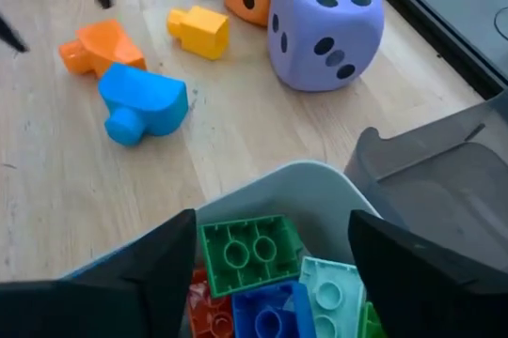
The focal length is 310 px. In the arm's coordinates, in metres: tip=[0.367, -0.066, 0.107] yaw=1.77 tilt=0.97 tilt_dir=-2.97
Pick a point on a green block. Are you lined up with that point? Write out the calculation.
Green block: pixel (246, 253)
Where the gripper would land if lowered vertically: (263, 261)
Gap right in the image ≈ -0.009 m
Gap up in the image ≈ 0.002 m
Image right, in the arm's axes = (cos(yaw), sin(yaw)) = (cos(1.77), sin(1.77)) = (-0.198, 0.980)
Image up, in the arm's axes = (-sin(yaw), cos(yaw)) = (-0.980, -0.198)
Move = gap right · image right + gap up · image up = -0.009 · (-0.198, 0.980) + 0.002 · (-0.980, -0.198) = (0.000, -0.009) m
Goal = tip + move = (0.367, -0.066) + (0.000, -0.009) = (0.367, -0.075) m
Distance to move = √(0.000² + (-0.009)²) = 0.009 m
Lined up (within 0.02 m)? 0.009 < 0.02, so yes
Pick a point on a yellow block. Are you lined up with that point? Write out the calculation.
Yellow block: pixel (199, 29)
Where the gripper would land if lowered vertically: (263, 261)
Gap right in the image ≈ -0.051 m
Gap up in the image ≈ 0.215 m
Image right, in the arm's axes = (cos(yaw), sin(yaw)) = (cos(1.77), sin(1.77)) = (-0.198, 0.980)
Image up, in the arm's axes = (-sin(yaw), cos(yaw)) = (-0.980, -0.198)
Move = gap right · image right + gap up · image up = -0.051 · (-0.198, 0.980) + 0.215 · (-0.980, -0.198) = (-0.201, -0.093) m
Goal = tip + move = (0.367, -0.066) + (-0.201, -0.093) = (0.166, -0.159) m
Distance to move = √((-0.201)² + (-0.093)²) = 0.221 m
Lined up (within 0.02 m)? 0.221 ≥ 0.02, so no
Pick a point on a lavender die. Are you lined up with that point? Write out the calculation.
Lavender die: pixel (325, 40)
Where the gripper would land if lowered vertically: (263, 261)
Gap right in the image ≈ 0.051 m
Gap up in the image ≈ 0.170 m
Image right, in the arm's axes = (cos(yaw), sin(yaw)) = (cos(1.77), sin(1.77)) = (-0.198, 0.980)
Image up, in the arm's axes = (-sin(yaw), cos(yaw)) = (-0.980, -0.198)
Move = gap right · image right + gap up · image up = 0.051 · (-0.198, 0.980) + 0.170 · (-0.980, -0.198) = (-0.177, 0.016) m
Goal = tip + move = (0.367, -0.066) + (-0.177, 0.016) = (0.190, -0.050) m
Distance to move = √((-0.177)² + 0.016²) = 0.178 m
Lined up (within 0.02 m)? 0.178 ≥ 0.02, so no
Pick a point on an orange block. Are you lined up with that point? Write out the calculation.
Orange block: pixel (96, 47)
Where the gripper would land if lowered vertically: (263, 261)
Gap right in the image ≈ -0.135 m
Gap up in the image ≈ 0.180 m
Image right, in the arm's axes = (cos(yaw), sin(yaw)) = (cos(1.77), sin(1.77)) = (-0.198, 0.980)
Image up, in the arm's axes = (-sin(yaw), cos(yaw)) = (-0.980, -0.198)
Move = gap right · image right + gap up · image up = -0.135 · (-0.198, 0.980) + 0.180 · (-0.980, -0.198) = (-0.150, -0.168) m
Goal = tip + move = (0.367, -0.066) + (-0.150, -0.168) = (0.217, -0.234) m
Distance to move = √((-0.150)² + (-0.168)²) = 0.225 m
Lined up (within 0.02 m)? 0.225 ≥ 0.02, so no
